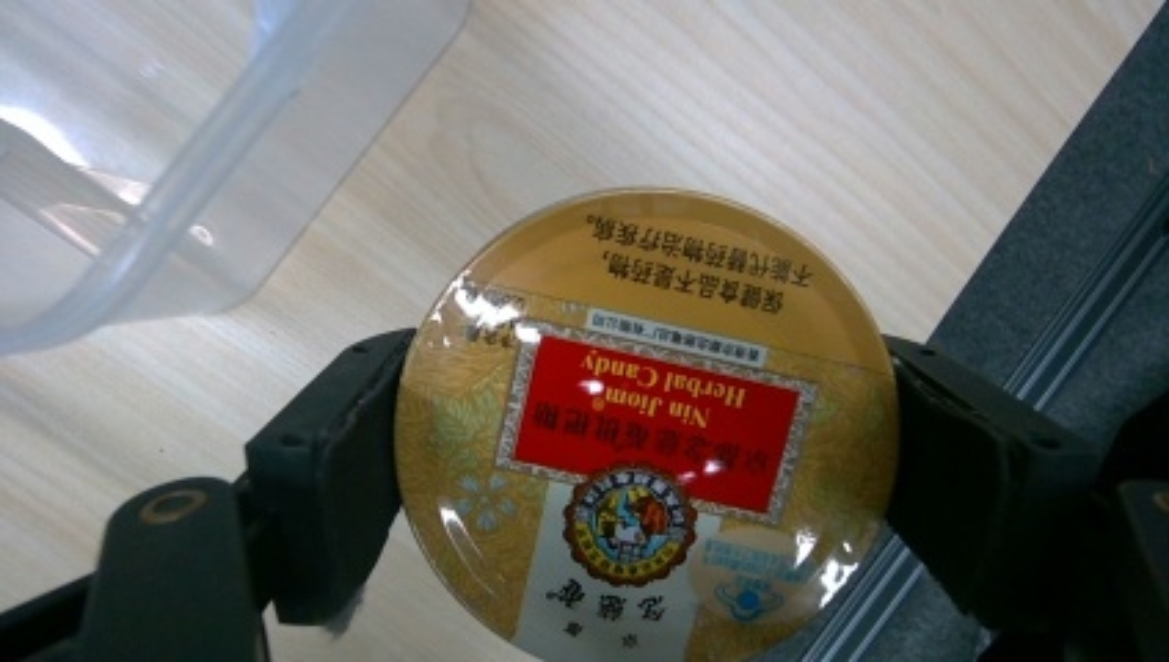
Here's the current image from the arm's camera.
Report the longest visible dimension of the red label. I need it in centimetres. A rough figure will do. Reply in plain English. Tip to tip, the red label measures about 3 cm.
